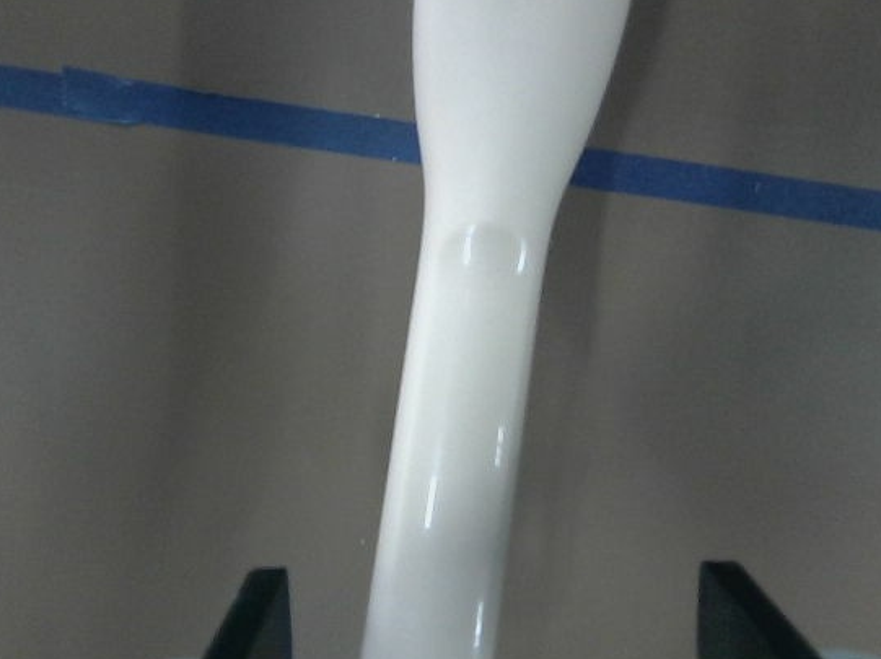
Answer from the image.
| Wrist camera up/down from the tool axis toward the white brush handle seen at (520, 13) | up |
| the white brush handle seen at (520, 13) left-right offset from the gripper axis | right by 2 mm |
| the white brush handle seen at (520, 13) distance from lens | 124 mm |
